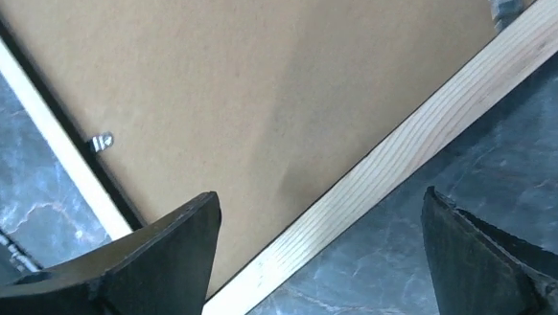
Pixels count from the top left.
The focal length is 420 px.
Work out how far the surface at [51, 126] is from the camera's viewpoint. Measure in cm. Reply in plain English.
Around 23.8 centimeters.
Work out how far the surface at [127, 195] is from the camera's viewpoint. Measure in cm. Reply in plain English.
Around 22.7 centimeters.
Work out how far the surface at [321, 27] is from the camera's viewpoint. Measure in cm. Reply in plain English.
Around 16.0 centimeters.
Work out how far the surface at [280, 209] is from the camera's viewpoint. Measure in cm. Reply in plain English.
Around 18.1 centimeters.
